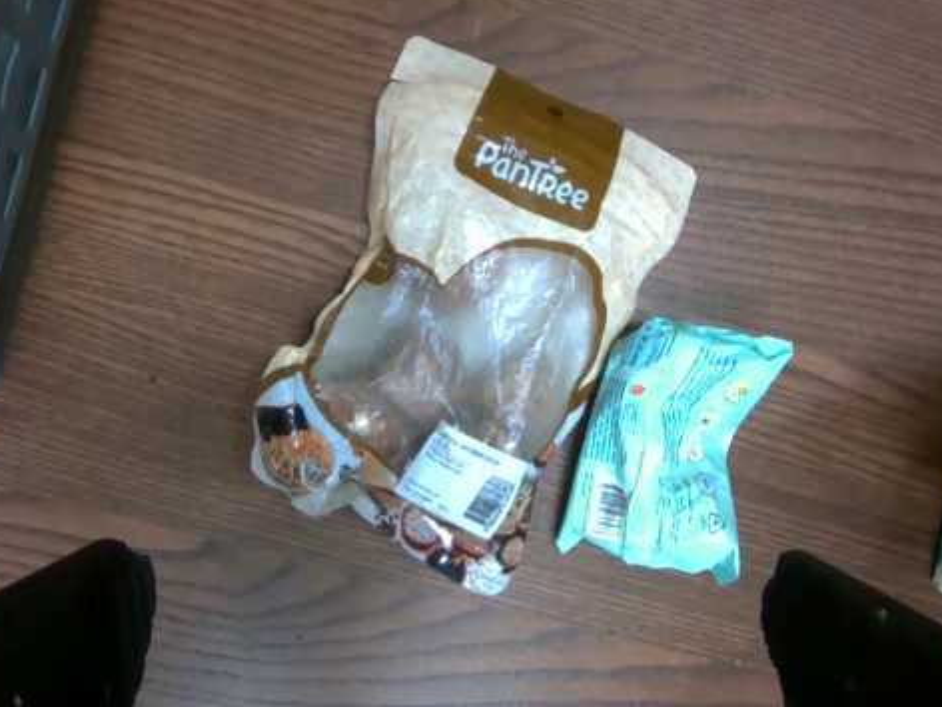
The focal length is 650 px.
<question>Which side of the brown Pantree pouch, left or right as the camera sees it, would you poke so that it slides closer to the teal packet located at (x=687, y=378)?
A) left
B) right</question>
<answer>A</answer>
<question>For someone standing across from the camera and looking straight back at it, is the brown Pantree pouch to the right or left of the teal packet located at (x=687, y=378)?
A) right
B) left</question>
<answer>A</answer>
